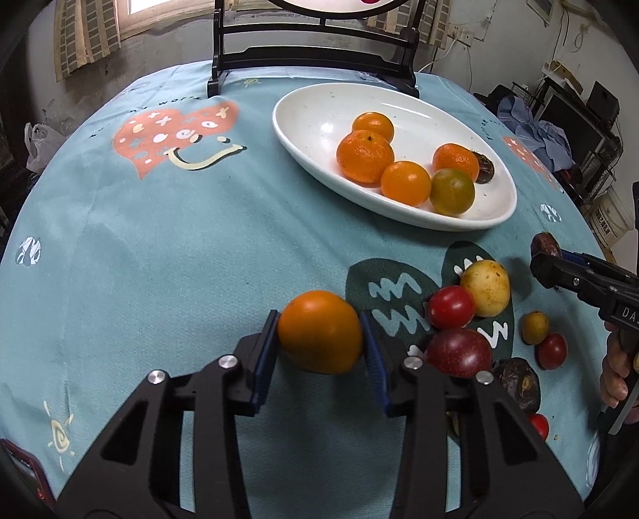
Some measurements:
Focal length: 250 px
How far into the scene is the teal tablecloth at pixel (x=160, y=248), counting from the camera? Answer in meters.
Around 0.137 meters.
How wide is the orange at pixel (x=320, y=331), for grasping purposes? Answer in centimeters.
Around 3.7 centimeters.
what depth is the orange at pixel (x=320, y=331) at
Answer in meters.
Around 0.097 meters.
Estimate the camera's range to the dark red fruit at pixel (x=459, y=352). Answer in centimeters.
Around 9.5 centimeters.
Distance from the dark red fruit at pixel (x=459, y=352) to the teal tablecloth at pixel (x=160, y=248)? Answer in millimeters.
Around 183 millimeters.
